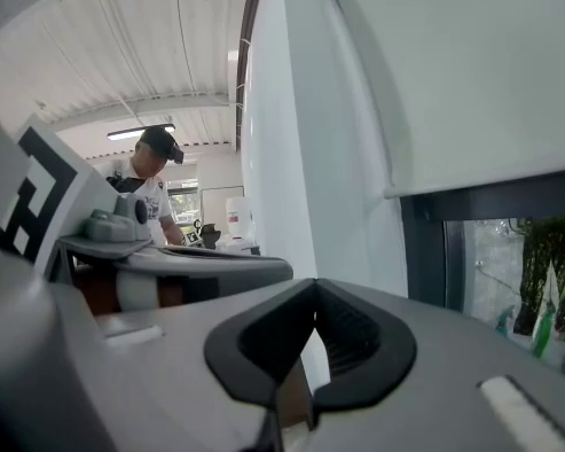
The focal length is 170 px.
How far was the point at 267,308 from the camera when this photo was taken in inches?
3.24

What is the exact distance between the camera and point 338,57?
27.8cm

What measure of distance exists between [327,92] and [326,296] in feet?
1.178

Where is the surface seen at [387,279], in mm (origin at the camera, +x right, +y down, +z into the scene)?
(215, 120, 320)

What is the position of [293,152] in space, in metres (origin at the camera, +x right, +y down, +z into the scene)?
(0.018, -0.132, 0.291)

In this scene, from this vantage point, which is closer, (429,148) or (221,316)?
(221,316)

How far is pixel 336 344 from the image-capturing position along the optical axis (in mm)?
94

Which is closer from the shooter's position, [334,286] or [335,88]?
[334,286]

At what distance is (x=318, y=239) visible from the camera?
27.9 cm

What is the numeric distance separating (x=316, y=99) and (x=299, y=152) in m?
0.121

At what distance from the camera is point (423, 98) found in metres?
0.180

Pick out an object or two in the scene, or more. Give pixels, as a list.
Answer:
- blind (497, 31)

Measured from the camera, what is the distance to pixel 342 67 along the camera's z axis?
0.282 metres

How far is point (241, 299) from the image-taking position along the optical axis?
88mm

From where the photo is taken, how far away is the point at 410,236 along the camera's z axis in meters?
0.318

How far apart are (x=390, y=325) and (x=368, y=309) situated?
0.015 metres

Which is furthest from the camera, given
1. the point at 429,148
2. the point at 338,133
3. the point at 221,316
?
the point at 338,133

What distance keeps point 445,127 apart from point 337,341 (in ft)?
1.026
